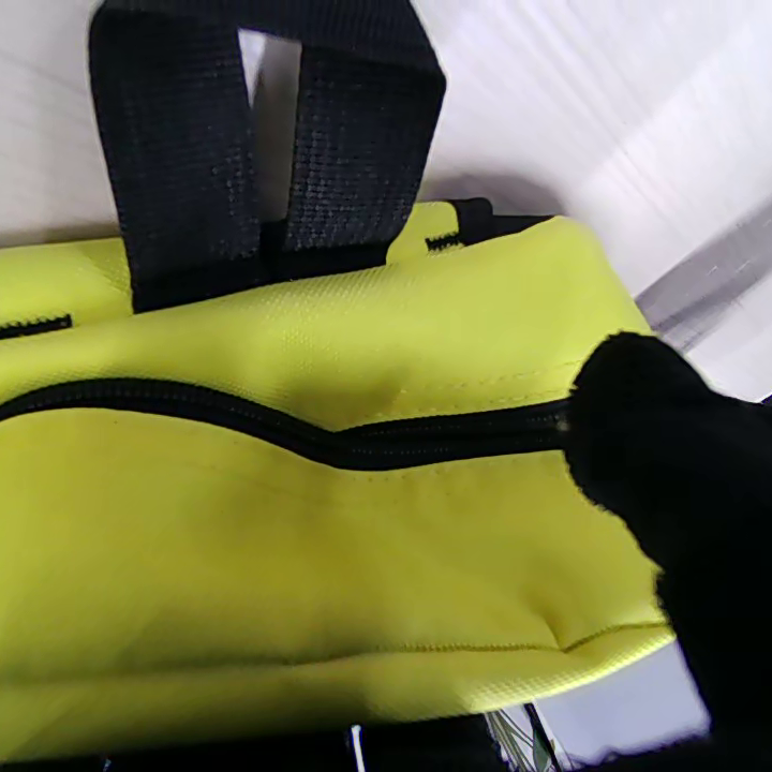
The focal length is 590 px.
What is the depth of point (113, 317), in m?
0.11
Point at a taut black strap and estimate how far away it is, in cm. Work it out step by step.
Location: (171, 100)
Opposite edges: (107, 159), (443, 92)
Size in pixels = √((443 - 107)² + (159 - 92)²) = 343 px
Physical size ≈ 5.6 cm
Depth = focal length × physical size / size in pixels = 590 × 5.6 / 343 = 9.6 cm
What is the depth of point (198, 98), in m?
0.09
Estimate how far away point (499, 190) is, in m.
0.16
